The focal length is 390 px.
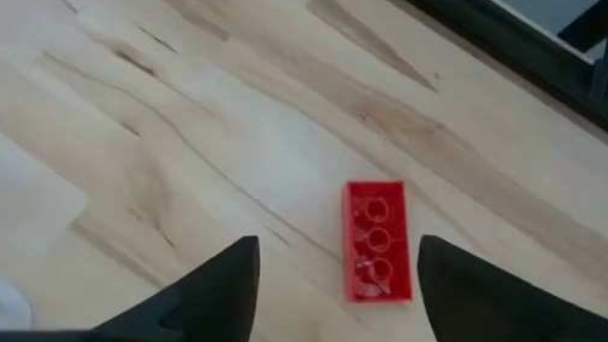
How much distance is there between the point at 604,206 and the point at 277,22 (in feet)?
0.808

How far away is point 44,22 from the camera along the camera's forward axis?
0.828 feet

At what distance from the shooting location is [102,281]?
21.2 centimetres

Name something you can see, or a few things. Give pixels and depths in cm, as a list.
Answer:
- red brick [378, 255]: 20.9 cm

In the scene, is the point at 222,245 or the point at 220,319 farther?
the point at 222,245

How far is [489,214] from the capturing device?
0.243 meters

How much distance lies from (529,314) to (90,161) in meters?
0.235

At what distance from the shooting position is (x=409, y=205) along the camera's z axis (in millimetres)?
240

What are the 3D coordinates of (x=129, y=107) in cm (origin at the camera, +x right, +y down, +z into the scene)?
(-10.7, -3.9, 24.2)

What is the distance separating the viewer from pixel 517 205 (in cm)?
24.7

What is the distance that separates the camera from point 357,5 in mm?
277

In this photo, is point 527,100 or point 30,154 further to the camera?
point 527,100

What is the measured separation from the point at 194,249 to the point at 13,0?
0.201m

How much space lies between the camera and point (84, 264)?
21.4 cm

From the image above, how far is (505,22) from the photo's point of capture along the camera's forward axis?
0.887 ft

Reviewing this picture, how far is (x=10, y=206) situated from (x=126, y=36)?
0.123 metres

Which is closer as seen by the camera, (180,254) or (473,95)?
(180,254)

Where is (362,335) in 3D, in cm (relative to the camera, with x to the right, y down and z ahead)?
(3.3, 9.2, 21.6)
